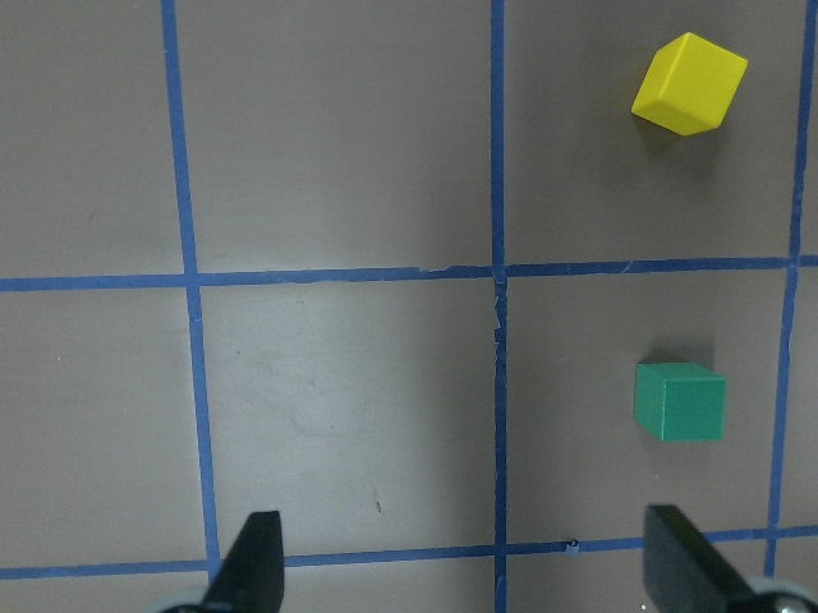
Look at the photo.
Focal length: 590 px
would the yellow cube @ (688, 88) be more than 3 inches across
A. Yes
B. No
B

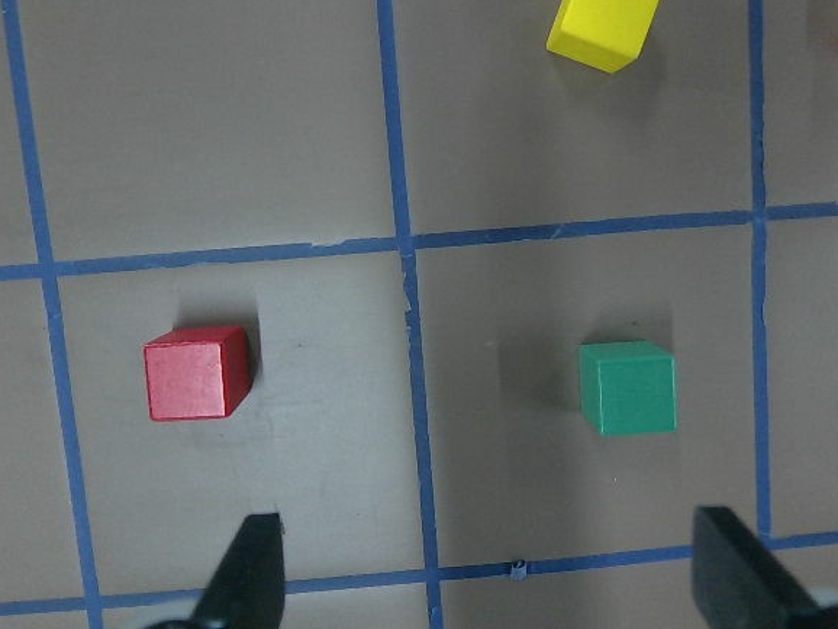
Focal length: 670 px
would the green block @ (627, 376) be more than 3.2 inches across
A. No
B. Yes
A

